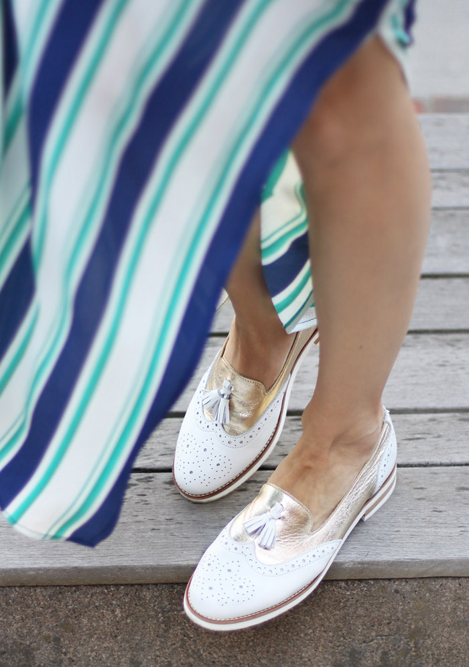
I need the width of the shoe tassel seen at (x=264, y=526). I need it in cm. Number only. 2.6
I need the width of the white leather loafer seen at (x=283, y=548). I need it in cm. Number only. 9.0
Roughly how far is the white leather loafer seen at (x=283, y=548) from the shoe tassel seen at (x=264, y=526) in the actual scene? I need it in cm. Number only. 2.5
